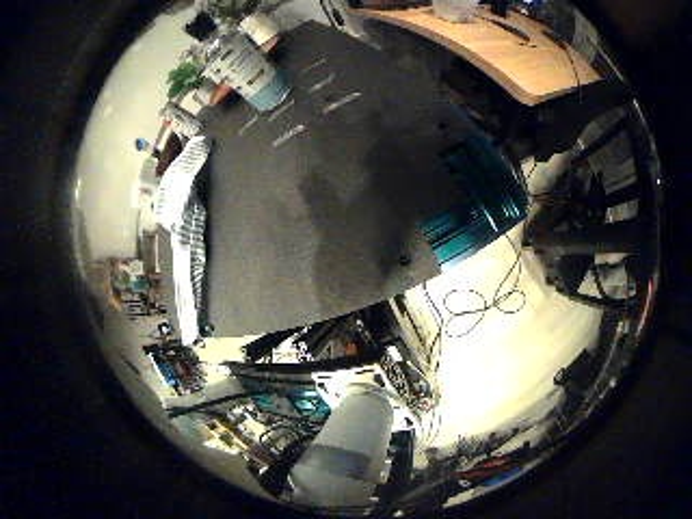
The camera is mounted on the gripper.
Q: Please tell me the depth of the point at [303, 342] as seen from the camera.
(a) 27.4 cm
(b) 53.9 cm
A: a
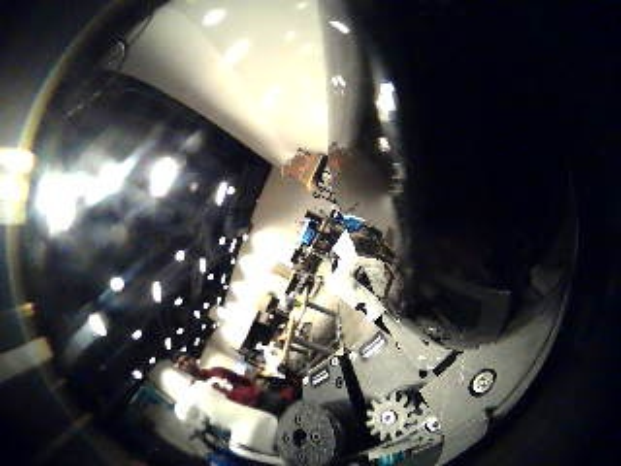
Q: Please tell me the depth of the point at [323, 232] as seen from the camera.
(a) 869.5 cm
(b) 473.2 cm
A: b
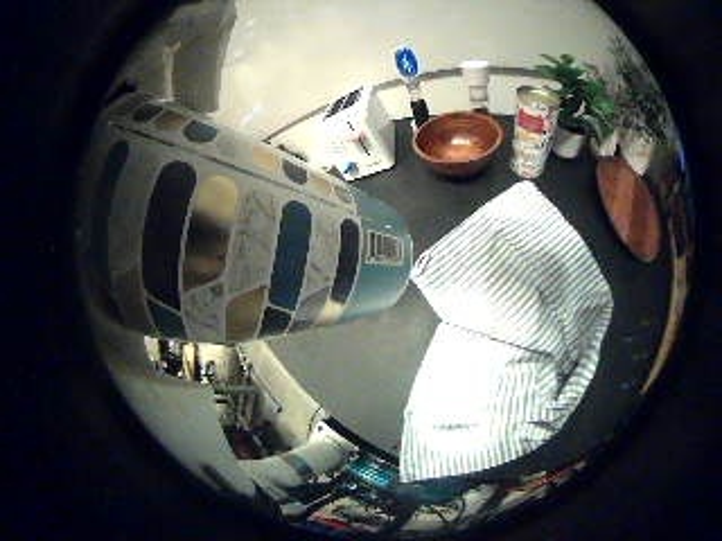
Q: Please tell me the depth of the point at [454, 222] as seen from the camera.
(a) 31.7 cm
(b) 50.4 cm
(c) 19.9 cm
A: a
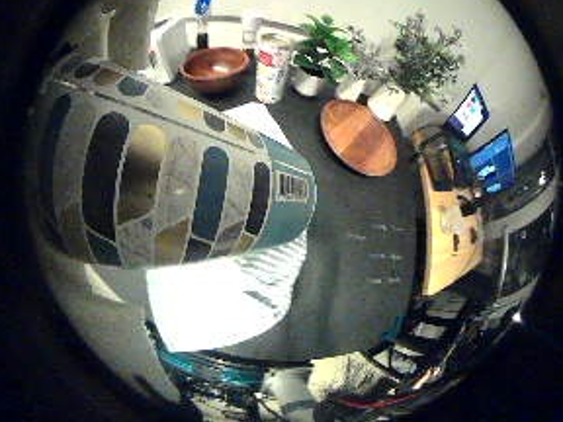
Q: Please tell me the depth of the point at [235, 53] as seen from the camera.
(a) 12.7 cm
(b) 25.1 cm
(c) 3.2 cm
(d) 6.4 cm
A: b
